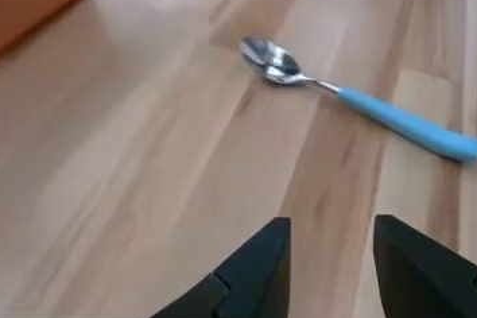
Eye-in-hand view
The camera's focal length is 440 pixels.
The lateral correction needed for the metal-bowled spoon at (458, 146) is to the right.
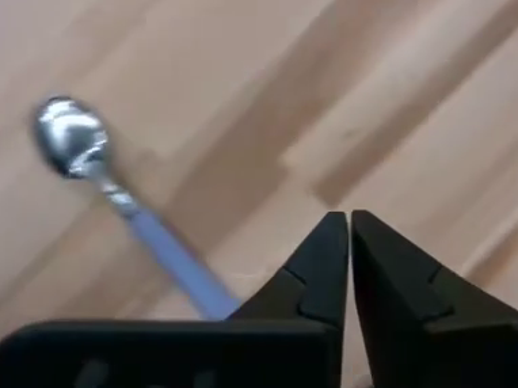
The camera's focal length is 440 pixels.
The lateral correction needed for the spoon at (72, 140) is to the left.
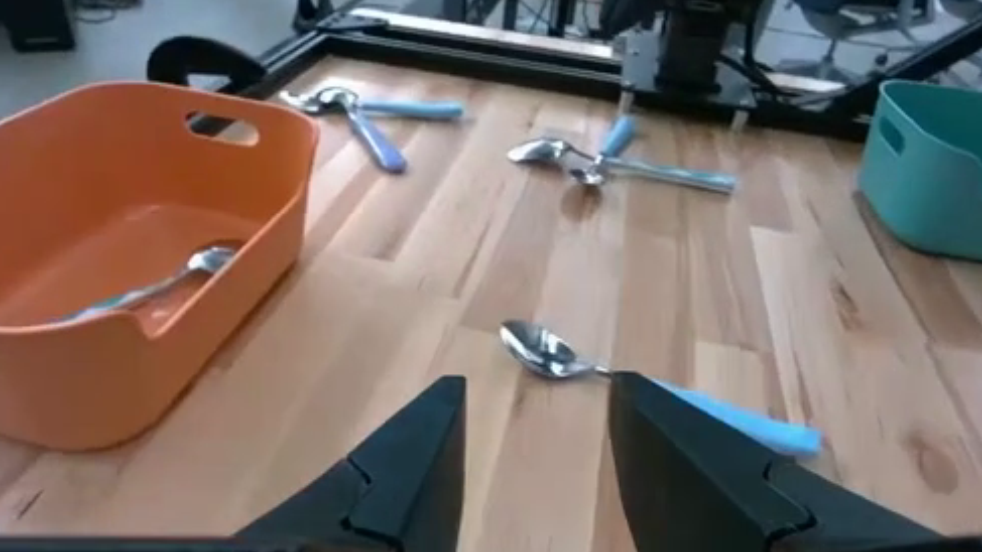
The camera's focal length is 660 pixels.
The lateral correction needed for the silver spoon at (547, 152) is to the right.
